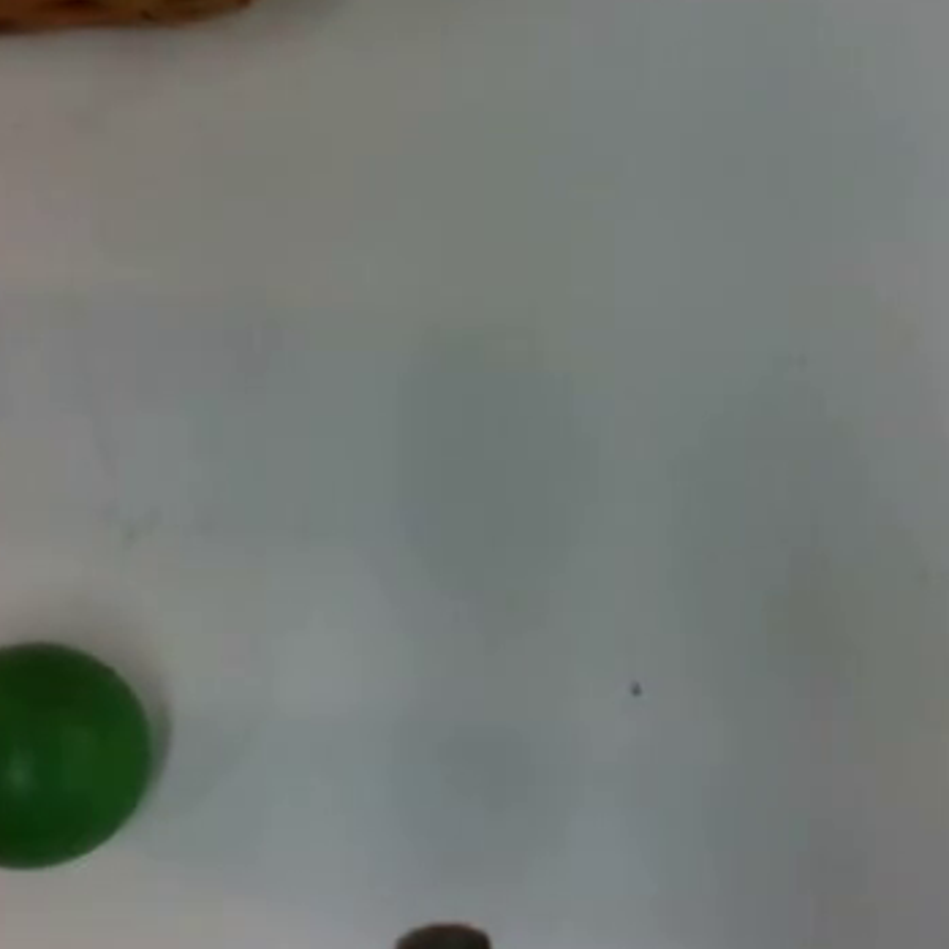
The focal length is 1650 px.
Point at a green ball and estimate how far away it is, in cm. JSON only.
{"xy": [31, 757], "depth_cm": 31.4}
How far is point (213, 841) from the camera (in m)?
0.347
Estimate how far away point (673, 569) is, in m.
0.356
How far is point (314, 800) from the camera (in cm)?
34.8
